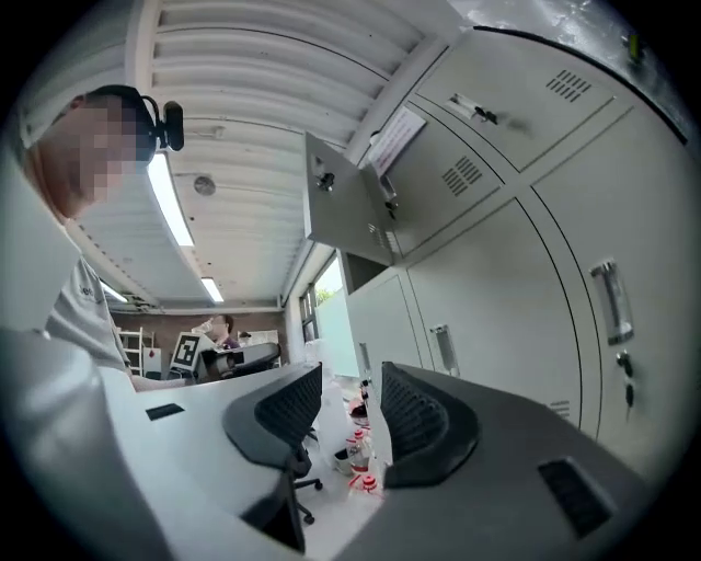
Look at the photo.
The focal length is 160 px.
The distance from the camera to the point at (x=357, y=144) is 1.19 meters.
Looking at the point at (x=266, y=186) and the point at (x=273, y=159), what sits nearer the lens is the point at (x=273, y=159).
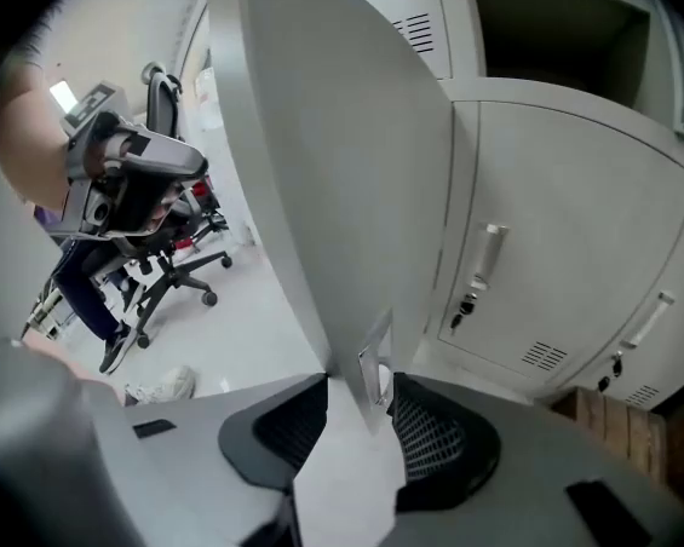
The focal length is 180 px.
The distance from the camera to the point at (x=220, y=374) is 0.47 meters.
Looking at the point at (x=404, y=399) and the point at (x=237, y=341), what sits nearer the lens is the point at (x=404, y=399).
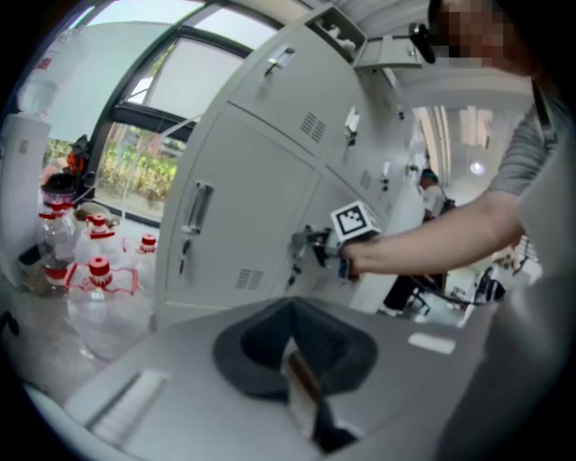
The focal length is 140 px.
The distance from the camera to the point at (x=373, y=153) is 0.45 meters.
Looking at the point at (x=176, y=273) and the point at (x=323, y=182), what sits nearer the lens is the point at (x=176, y=273).
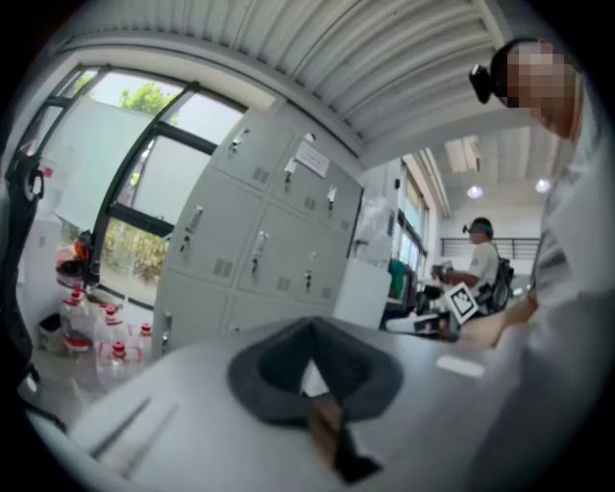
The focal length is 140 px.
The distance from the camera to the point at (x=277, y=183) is 0.67 meters.
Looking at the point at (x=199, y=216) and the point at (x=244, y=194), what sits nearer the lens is the point at (x=199, y=216).
